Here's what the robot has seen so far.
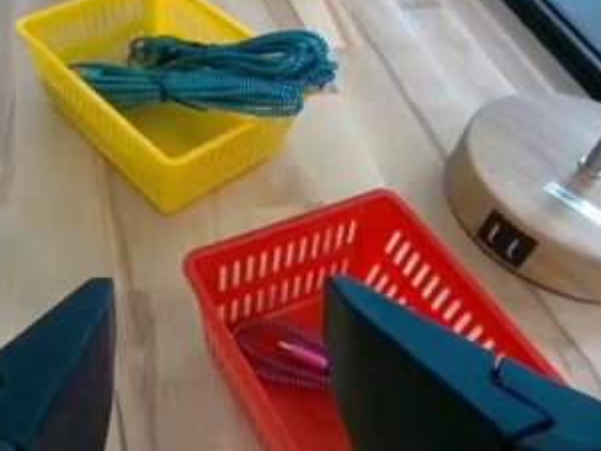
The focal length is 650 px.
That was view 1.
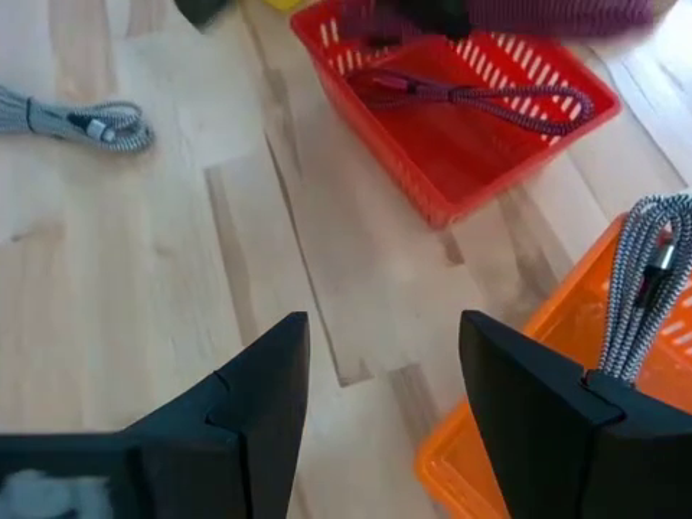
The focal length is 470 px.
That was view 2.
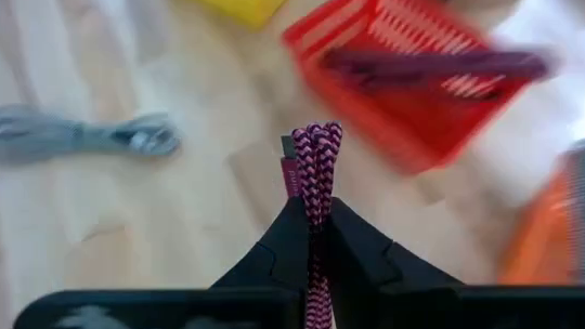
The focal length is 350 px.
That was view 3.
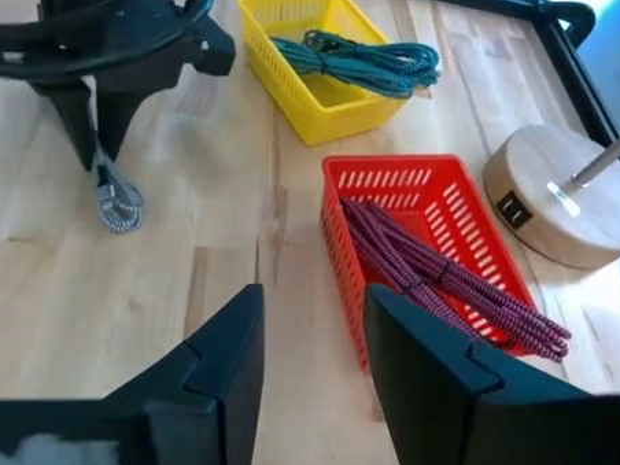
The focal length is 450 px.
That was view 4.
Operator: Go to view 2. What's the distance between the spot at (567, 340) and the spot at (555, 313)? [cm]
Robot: 4.5 cm
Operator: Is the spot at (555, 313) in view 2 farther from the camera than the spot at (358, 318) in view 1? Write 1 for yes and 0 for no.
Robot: 1
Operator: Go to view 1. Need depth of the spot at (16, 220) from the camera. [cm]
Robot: 33.3 cm
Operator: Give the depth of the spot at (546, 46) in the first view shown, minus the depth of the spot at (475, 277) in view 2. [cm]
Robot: 28.3 cm
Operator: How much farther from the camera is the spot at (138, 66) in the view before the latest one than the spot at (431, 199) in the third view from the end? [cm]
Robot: 11.0 cm
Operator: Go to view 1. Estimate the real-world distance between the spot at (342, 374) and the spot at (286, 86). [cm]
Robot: 24.3 cm
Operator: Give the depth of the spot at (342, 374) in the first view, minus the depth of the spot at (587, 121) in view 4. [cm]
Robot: -40.3 cm
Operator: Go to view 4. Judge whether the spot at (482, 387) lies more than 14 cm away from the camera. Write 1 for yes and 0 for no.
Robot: 0
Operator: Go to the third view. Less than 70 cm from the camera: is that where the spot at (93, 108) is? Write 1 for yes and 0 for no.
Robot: 1
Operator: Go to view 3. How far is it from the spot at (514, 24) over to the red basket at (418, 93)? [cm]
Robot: 13.1 cm
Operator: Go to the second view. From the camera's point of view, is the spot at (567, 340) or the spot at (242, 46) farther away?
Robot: the spot at (242, 46)
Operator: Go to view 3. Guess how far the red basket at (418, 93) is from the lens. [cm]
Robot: 30.1 cm
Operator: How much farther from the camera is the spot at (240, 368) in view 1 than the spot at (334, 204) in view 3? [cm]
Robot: 14.6 cm
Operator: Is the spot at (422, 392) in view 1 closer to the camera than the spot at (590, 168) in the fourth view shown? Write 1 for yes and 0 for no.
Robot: 1
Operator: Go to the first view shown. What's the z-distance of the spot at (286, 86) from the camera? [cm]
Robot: 33.2 cm
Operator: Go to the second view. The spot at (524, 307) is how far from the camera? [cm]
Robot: 25.2 cm
